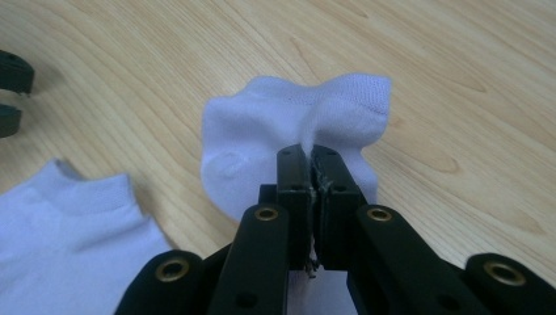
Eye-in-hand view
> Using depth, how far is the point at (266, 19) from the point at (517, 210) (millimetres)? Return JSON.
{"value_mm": 202}
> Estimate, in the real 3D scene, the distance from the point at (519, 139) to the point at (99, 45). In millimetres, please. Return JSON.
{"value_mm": 287}
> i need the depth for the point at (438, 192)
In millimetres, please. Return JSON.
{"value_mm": 161}
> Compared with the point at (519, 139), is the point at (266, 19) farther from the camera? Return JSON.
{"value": true}
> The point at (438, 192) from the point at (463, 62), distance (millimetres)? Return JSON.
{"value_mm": 102}
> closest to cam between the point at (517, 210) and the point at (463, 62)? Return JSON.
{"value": "point at (517, 210)"}
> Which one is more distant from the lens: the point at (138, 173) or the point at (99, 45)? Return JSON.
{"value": "point at (99, 45)"}
